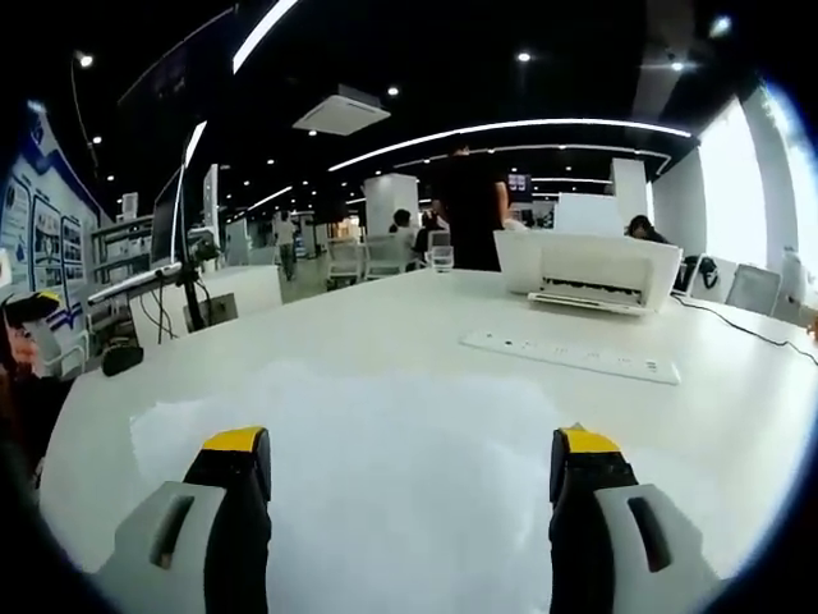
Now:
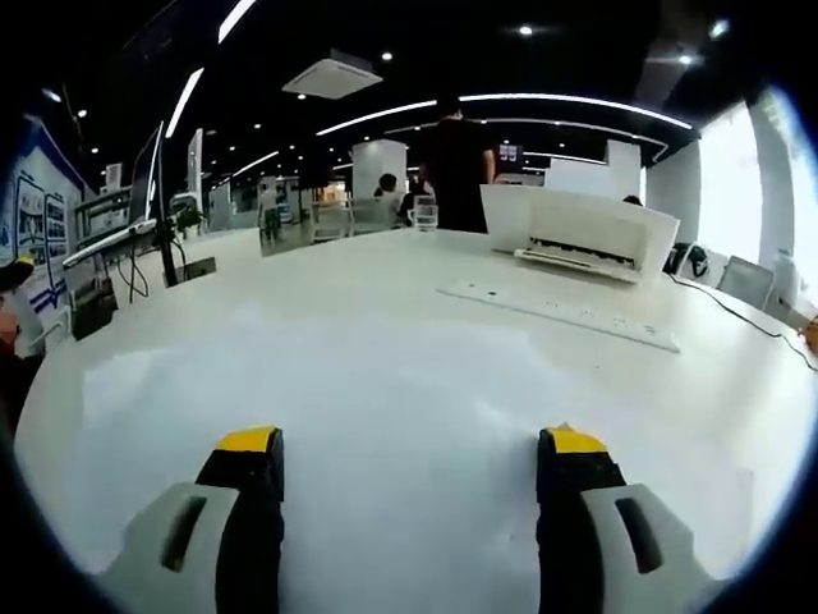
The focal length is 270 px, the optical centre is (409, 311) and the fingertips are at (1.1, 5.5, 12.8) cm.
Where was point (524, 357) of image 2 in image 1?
[534, 407]
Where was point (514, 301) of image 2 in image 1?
[527, 349]
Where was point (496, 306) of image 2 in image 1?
[511, 356]
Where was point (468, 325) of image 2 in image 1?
[482, 376]
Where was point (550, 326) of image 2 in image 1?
[560, 373]
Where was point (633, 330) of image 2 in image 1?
[636, 368]
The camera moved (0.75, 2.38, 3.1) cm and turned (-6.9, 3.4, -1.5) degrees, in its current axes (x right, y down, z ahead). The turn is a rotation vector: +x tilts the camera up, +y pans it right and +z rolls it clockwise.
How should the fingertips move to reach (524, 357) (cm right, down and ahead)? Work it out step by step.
In image 1: (534, 407)
Lens distortion: too large to triangulate
Estimated depth ≈ 17.9 cm
Right of the camera ≈ 8.2 cm
Down from the camera ≈ 3.3 cm
From the fingertips = (right, down, depth) − fingertips = (8.2, 3.3, 17.9) − (1.1, 5.5, 12.8) = (7.1, -2.2, 5.1) cm
Between the fingers? no
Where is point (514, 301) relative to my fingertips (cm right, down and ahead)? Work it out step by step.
In image 1: (527, 349)
Lens distortion: too large to triangulate
Estimated depth ≈ 28.2 cm
Right of the camera ≈ 11.6 cm
Down from the camera ≈ -1.1 cm
From the fingertips = (right, down, depth) − fingertips = (11.6, -1.1, 28.2) − (1.1, 5.5, 12.8) = (10.5, -6.6, 15.4) cm
Between the fingers? no
